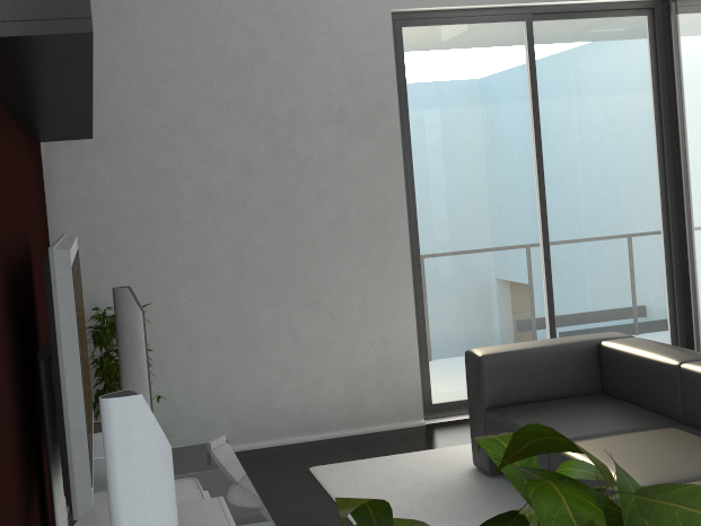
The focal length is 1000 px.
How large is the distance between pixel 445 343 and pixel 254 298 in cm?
135

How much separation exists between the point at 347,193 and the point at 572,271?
172cm

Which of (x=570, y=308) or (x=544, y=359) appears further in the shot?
(x=570, y=308)

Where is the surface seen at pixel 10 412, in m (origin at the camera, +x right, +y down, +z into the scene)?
(-0.94, 0.41, 2.76)

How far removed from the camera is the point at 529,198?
6820mm

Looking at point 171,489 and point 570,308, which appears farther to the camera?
point 570,308

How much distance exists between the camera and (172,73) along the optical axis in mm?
6067

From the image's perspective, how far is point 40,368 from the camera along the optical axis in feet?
11.2

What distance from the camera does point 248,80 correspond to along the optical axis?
6.19m

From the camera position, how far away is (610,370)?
532cm

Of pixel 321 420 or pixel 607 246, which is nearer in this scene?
pixel 321 420

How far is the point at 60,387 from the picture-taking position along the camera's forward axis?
2937 mm

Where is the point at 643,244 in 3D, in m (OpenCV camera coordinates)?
(2.05, -0.13, 7.08)

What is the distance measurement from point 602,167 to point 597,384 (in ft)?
6.74

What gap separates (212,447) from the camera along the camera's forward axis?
4.70m

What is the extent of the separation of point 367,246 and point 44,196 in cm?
203

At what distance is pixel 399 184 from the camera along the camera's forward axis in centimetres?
647

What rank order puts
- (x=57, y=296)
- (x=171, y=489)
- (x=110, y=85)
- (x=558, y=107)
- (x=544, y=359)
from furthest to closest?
(x=558, y=107) > (x=110, y=85) > (x=544, y=359) > (x=57, y=296) > (x=171, y=489)

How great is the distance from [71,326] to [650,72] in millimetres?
5238

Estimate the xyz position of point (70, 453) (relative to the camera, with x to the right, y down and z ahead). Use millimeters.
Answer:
(-824, 559, 2945)

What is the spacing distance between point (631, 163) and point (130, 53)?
3.50 meters

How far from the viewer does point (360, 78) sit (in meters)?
6.37

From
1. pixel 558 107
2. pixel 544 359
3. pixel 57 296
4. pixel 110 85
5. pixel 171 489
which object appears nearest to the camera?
pixel 171 489
